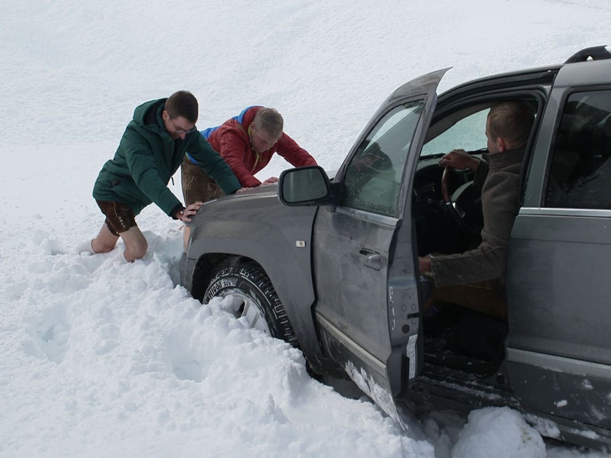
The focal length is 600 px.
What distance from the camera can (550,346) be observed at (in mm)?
2392

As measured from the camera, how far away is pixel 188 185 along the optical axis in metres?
6.08

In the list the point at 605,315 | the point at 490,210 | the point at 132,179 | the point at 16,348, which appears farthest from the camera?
the point at 132,179

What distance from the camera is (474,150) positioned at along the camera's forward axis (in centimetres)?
410

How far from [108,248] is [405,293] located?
3598mm

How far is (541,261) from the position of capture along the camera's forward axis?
93.1 inches

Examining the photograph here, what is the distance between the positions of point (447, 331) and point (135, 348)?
5.76 ft

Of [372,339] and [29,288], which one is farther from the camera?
[29,288]

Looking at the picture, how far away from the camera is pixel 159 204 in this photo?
14.4 feet

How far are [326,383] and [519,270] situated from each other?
157cm

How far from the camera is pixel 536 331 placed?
243 cm

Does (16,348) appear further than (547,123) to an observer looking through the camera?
Yes

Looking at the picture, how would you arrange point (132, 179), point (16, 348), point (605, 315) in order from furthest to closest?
point (132, 179), point (16, 348), point (605, 315)

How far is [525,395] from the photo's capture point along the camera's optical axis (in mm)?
2532

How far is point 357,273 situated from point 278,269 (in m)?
0.76

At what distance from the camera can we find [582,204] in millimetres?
2309

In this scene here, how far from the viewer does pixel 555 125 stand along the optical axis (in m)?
2.46

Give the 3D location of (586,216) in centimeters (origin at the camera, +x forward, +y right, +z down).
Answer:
(226, 109, -5)

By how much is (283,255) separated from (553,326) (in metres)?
1.48

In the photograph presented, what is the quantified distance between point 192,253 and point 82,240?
226 centimetres

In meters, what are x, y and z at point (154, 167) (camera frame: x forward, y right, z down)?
(4.62, -1.14, -0.47)

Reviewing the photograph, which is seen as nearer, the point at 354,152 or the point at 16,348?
the point at 354,152

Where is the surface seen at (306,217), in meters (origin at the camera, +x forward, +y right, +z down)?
(3.18, 0.01, -0.06)
